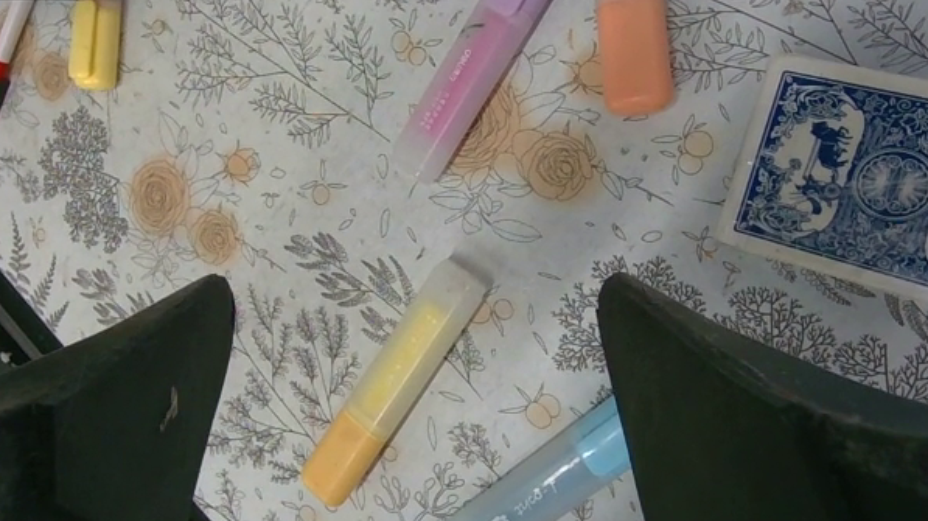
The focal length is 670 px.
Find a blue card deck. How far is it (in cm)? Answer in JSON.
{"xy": [903, 184], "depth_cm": 20.5}
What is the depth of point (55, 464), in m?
0.08
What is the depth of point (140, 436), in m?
0.10
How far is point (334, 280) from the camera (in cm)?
30.5
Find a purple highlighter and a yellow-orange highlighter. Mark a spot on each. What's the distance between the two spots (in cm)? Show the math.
Purple highlighter: at (491, 36), depth ≈ 26.2 cm
Yellow-orange highlighter: at (398, 386), depth ≈ 27.7 cm
Difference in the image plane ≈ 14.5 cm
Depth difference = 27.7 − 26.2 = 1.5 cm
Distance = √(difference in the image plane² + depth difference²) = √(14.5² + 1.5²) = 14.6 cm
